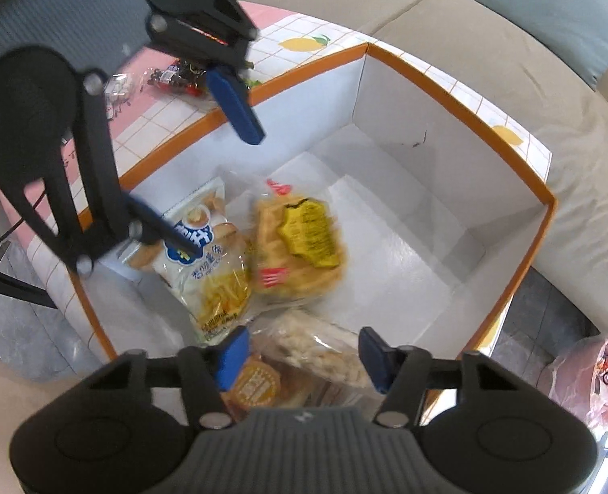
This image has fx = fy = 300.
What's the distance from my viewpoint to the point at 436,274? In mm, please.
About 259 millimetres
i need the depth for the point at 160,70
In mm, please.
About 328 millimetres
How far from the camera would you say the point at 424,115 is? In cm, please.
About 23 centimetres
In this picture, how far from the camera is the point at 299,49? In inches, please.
About 15 inches
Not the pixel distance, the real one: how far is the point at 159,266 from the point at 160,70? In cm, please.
About 30 centimetres
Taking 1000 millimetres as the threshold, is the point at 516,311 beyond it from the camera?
No
